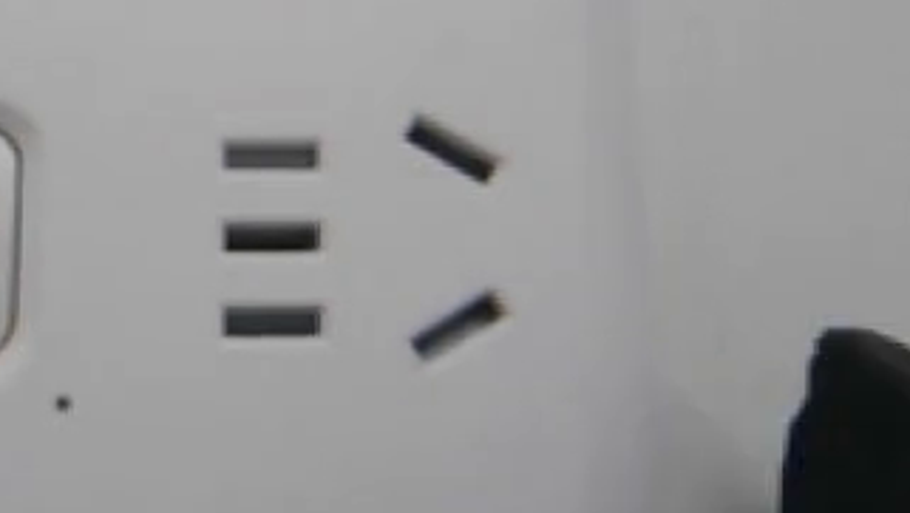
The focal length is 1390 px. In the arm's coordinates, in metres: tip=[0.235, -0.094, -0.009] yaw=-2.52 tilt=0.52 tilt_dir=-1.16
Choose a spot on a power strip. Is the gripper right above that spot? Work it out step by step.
Power strip: at (182, 350)
Spot straight below the gripper: (275, 487)
Error right in the picture ≈ -0.010 m
Error up in the picture ≈ 0.012 m
Picture right, in the arm's axes = (cos(yaw), sin(yaw)) = (cos(-2.52), sin(-2.52)) = (-0.813, -0.582)
Picture up, in the arm's axes = (-sin(yaw), cos(yaw)) = (0.582, -0.813)
Move = error right * picture right + error up * picture up = -0.010 * (-0.813, -0.582) + 0.012 * (0.582, -0.813) = (0.015, -0.004) m
New position = tip + move = (0.235, -0.094) + (0.015, -0.004) = (0.250, -0.098) m
Distance to move = sqrt(0.015^2 + (-0.004)^2) = 0.016 m
Lined up (within 0.02 m)? 0.016 < 0.02, so yes
